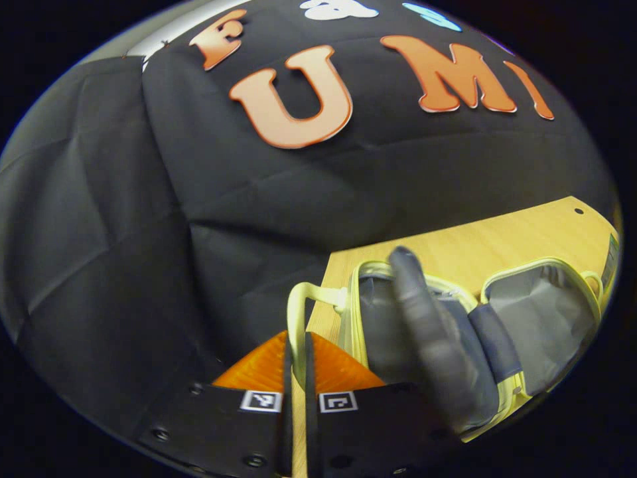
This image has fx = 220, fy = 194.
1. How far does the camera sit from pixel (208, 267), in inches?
From where the picture was taken, pixel (208, 267) is about 13 inches away.
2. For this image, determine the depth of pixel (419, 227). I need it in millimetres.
The distance from the camera to pixel (419, 227) is 274 millimetres.
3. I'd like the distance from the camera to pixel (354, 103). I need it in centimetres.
Pixel (354, 103) appears at a camera distance of 20 centimetres.
